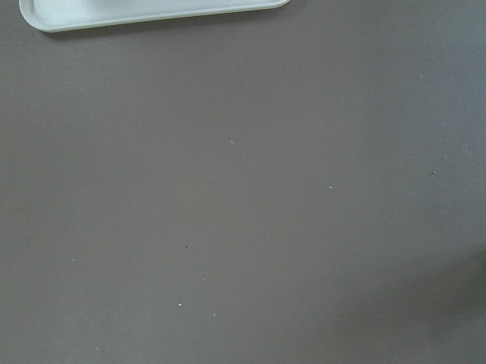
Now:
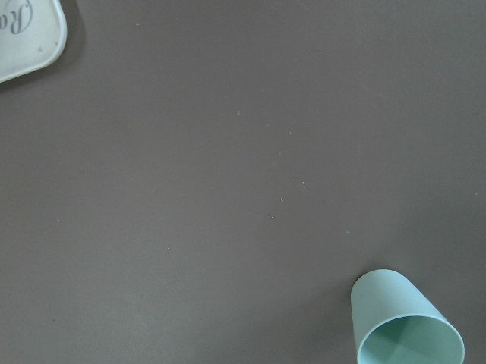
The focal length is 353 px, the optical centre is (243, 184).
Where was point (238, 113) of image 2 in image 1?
[414, 84]
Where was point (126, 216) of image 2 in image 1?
[294, 156]
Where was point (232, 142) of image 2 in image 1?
[405, 107]
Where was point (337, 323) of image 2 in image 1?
[473, 296]
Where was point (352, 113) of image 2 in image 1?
out of view
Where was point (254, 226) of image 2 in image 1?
[410, 184]
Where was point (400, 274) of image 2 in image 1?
out of view
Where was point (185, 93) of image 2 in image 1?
[374, 61]
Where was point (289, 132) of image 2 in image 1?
[454, 106]
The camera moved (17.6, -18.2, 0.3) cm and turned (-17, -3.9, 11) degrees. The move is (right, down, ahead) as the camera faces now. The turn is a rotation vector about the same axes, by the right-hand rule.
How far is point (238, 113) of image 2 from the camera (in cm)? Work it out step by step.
Match in image 1: (414, 84)
Lens distortion: small
Without the rotation = (414, 84) rotated by (17, 3.9, -11) degrees = (438, -93)
Parallax in y = -93 - 113 = -206 px
Pixels from centre = -93 - 184 = -277 px
Depth = (focal length * move down - pixels from centre * move ahead) / parallax = (353 * (-18.2) - (-277) * 0.3) / (-206) = (-6424.6 - (-83.1)) / (-206) = -6341.5 / (-206) = 30.8 cm
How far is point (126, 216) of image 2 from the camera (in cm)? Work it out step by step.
Match in image 1: (294, 156)
Lens distortion: small
Without the rotation = (294, 156) rotated by (17, 3.9, -11) degrees = (306, 31)
Parallax in y = 31 - 216 = -185 px
Pixels from centre = 31 - 184 = -153 px
Depth = (focal length * move down - pixels from centre * move ahead) / parallax = (353 * (-18.2) - (-153) * 0.3) / (-185) = (-6424.6 - (-45.9)) / (-185) = -6378.7 / (-185) = 34.5 cm
